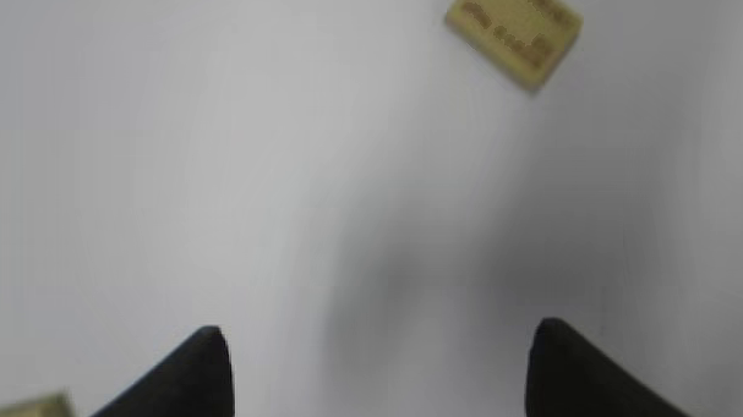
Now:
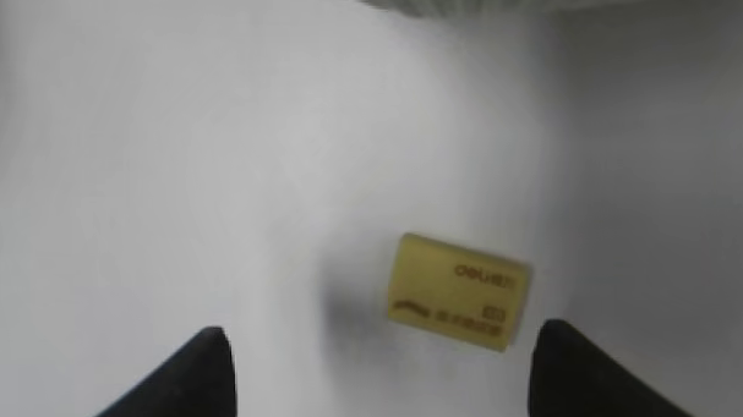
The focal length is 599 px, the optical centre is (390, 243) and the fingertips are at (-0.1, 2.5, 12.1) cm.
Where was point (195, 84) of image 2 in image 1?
out of view
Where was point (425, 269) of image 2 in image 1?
out of view
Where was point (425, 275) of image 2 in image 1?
out of view
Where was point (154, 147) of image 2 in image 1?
out of view
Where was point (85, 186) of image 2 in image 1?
out of view
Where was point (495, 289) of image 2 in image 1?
[551, 25]
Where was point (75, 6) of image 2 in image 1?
out of view
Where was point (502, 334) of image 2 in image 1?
[541, 69]
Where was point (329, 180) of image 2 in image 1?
out of view
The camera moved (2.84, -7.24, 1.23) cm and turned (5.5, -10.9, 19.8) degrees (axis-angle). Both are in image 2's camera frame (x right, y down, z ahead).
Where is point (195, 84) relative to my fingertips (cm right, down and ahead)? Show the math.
Same point in image 1: out of view, so can't triangulate
Depth by eye ≈ 15.6 cm
Right of the camera = (x − centre x) × depth / focal length = (195 − 390) × 15.6 / 599 = -5.1 cm
Down from the camera = (y − centre y) × depth / focal length = (84 − 243) × 15.6 / 599 = -4.1 cm
From the fingertips = (right, down, depth) − fingertips = (-5.1, -4.1, 15.6) − (-0.1, 2.5, 12.1) = (-5.0, -6.6, 3.5) cm
Between the fingers? no
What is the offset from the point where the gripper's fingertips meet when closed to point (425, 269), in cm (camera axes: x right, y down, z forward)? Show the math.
Same point in image 1: out of view, so can't triangulate
Depth by eye ≈ 15.0 cm
Right of the camera = (x − centre x) × depth / focal length = (425 − 390) × 15.0 / 599 = 0.9 cm
Down from the camera = (y − centre y) × depth / focal length = (269 − 243) × 15.0 / 599 = 0.7 cm
From the fingertips = (right, down, depth) − fingertips = (0.9, 0.7, 15.0) − (-0.1, 2.5, 12.1) = (1.0, -1.8, 2.9) cm
Between the fingers? no
